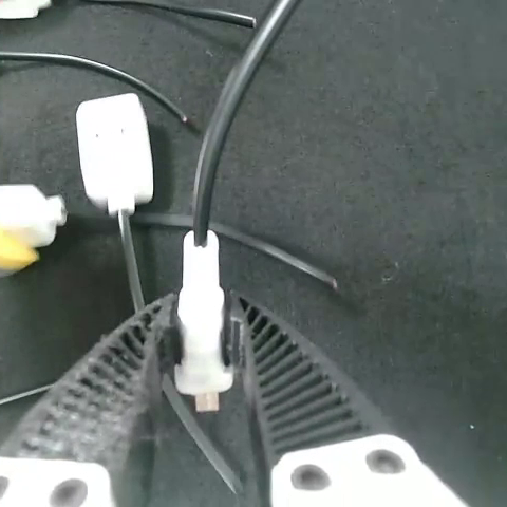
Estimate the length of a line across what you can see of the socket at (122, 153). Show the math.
Physical size: about 3.2 cm
Edge pixels: (79, 159), (150, 150)
Apparent size = sqrt((150 - 79)^2 + (159 - 150)^2) = 72 px
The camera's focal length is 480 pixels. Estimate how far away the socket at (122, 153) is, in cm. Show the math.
Depth = focal length * physical size / apparent size = 480 * 3.2 / 72 = 21.3 cm
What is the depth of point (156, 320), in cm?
11.7
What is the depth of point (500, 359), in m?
0.182
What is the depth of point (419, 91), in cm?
22.0
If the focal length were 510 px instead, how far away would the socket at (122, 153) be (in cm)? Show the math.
Depth = focal length * physical size / apparent size = 510 * 3.2 / 72 = 22.7 cm
